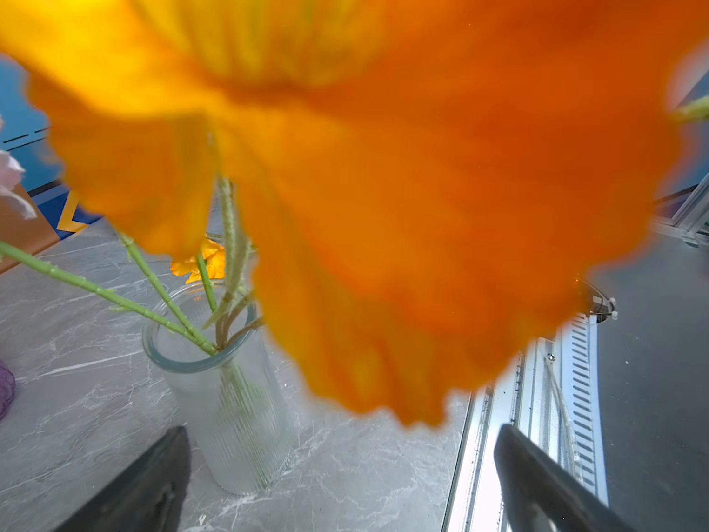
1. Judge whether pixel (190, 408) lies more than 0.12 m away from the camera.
yes
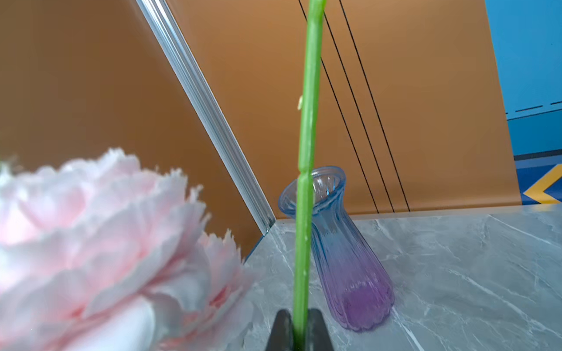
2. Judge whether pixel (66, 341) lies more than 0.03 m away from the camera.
yes
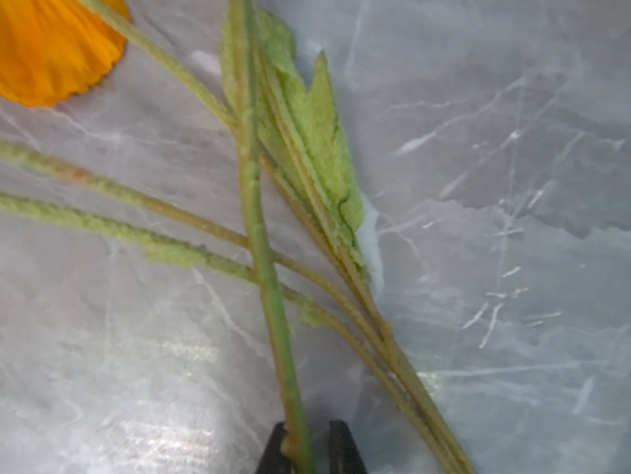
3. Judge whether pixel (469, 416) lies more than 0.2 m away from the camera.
no
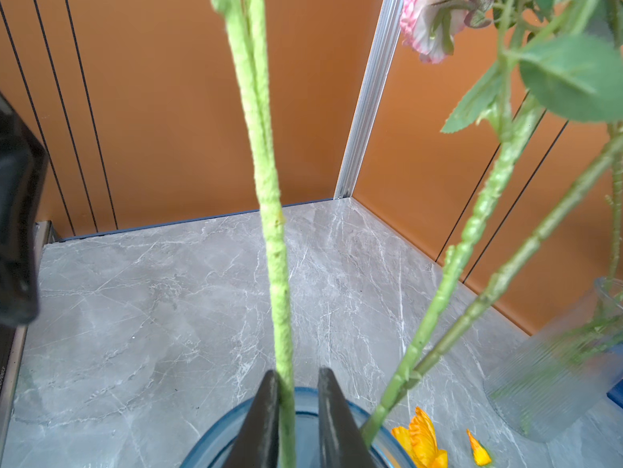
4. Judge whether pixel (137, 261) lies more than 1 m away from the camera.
no
